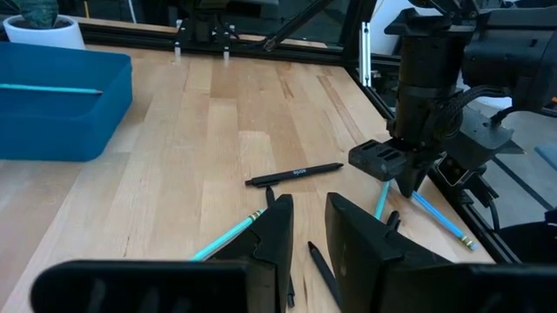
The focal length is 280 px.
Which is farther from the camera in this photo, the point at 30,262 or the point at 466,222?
the point at 466,222

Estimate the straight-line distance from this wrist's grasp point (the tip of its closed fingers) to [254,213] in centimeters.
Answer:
21.6

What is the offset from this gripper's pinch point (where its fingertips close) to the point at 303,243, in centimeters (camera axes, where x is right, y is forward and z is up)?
(1.3, 18.9, -7.0)

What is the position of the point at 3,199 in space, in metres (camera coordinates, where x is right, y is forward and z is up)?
(-0.281, 0.282, -0.041)

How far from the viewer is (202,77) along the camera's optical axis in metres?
0.558

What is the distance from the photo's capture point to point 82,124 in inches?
12.01

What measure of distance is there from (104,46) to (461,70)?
666mm

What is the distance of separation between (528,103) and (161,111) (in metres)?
0.452

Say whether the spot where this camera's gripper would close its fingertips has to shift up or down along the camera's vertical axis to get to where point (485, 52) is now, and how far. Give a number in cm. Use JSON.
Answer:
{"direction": "up", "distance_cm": 10.9}

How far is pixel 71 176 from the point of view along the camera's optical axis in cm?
31.8

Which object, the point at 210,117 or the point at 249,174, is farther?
the point at 210,117

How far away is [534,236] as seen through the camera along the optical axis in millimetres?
351

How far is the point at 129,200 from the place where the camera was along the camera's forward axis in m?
0.306

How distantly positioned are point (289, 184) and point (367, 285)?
0.301m

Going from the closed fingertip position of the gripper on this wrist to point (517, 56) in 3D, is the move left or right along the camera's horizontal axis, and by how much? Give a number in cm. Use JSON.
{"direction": "right", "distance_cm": 17.8}

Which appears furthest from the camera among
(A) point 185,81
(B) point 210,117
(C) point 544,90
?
(A) point 185,81

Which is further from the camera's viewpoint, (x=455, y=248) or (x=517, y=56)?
(x=455, y=248)

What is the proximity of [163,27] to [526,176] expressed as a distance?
7.865 ft

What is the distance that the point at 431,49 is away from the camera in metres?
0.268

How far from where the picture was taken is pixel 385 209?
14.03 inches

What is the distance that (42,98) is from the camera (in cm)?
41.9

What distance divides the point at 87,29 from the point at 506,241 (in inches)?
33.58

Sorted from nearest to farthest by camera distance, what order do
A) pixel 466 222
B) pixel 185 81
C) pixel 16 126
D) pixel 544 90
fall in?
1. pixel 544 90
2. pixel 16 126
3. pixel 466 222
4. pixel 185 81

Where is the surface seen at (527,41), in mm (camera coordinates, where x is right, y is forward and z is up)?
(194, 219, 93)

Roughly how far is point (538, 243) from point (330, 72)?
0.507m

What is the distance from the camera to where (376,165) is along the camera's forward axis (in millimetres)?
288

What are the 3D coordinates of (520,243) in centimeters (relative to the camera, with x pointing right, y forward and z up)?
(29.1, 33.9, -10.3)
